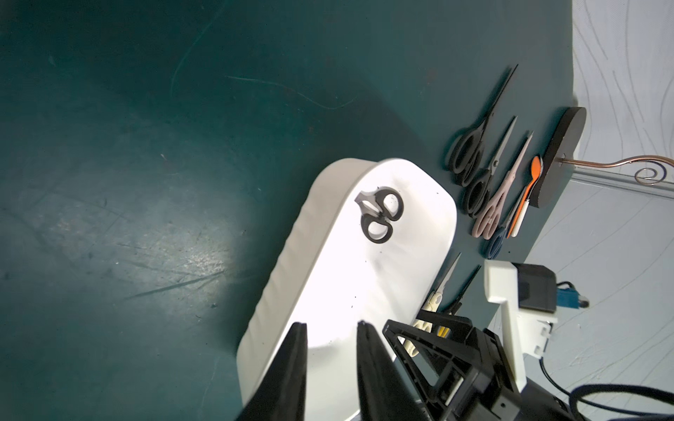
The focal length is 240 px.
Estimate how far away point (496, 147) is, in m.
0.38
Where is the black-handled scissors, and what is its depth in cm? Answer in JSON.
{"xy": [382, 206], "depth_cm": 23.6}
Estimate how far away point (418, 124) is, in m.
0.26
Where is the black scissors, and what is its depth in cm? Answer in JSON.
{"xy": [462, 160], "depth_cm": 32.0}
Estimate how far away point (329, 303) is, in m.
0.26
